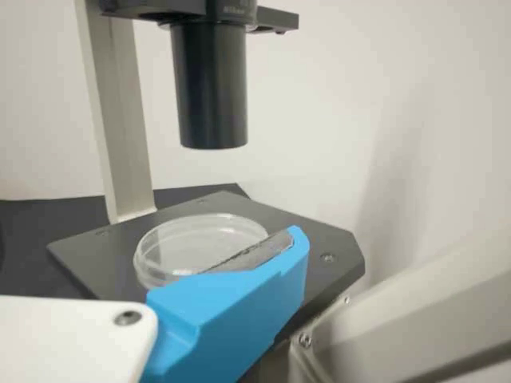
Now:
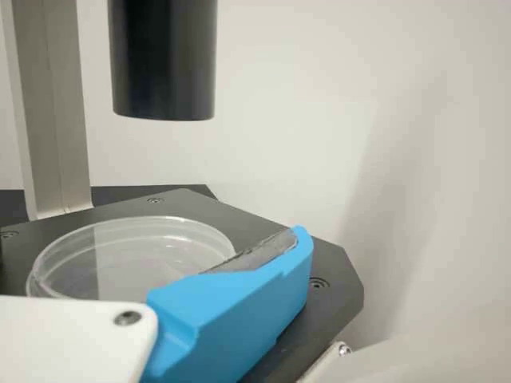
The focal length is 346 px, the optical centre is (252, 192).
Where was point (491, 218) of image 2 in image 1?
[477, 208]
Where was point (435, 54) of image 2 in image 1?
[426, 77]
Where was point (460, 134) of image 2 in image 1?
[449, 141]
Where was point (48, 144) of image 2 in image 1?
[124, 165]
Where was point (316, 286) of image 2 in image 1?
[328, 260]
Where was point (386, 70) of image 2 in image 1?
[389, 91]
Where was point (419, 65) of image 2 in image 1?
[414, 87]
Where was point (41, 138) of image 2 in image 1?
[120, 160]
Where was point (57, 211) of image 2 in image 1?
[131, 215]
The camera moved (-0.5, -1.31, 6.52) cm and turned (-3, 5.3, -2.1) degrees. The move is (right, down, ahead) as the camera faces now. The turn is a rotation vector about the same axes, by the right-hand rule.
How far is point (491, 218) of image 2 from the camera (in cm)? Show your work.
Match in image 1: (477, 208)
Lens distortion: small
Without the rotation = (477, 208) rotated by (3, -5.3, 2.1) degrees = (433, 197)
Shift in x = 433 - 491 = -58 px
Pixels from centre = 433 - 252 = 181 px
Depth = (focal length * move right - pixels from centre * move ahead) / shift = (346 * (-0.5) - 181 * 6.52) / (-58) = (-173 - 1180.12) / (-58) = -1353.12 / (-58) = 23.3 cm
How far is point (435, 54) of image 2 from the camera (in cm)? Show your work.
Match in image 1: (426, 77)
Lens distortion: small
Without the rotation = (426, 77) rotated by (3, -5.3, 2.1) degrees = (395, 68)
Shift in x = 395 - 435 = -40 px
Pixels from centre = 395 - 252 = 143 px
Depth = (focal length * move right - pixels from centre * move ahead) / shift = (346 * (-0.5) - 143 * 6.52) / (-40) = (-173 - 932.36) / (-40) = -1105.36 / (-40) = 27.6 cm
